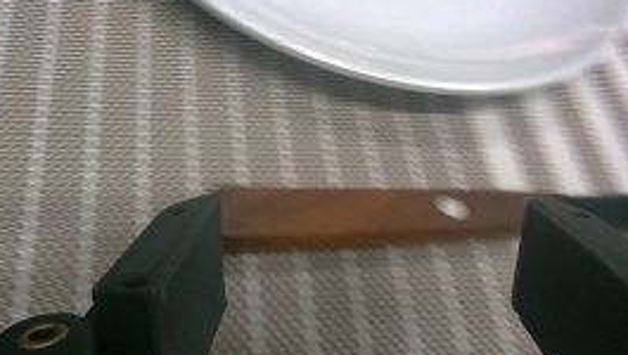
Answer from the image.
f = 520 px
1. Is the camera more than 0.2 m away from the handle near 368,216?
No.
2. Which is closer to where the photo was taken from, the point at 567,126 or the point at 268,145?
Comparing how far the point at 567,126 and the point at 268,145 are from the camera, the nearer is the point at 268,145.
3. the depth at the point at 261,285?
The point at 261,285 has a depth from the camera of 0.125 m.
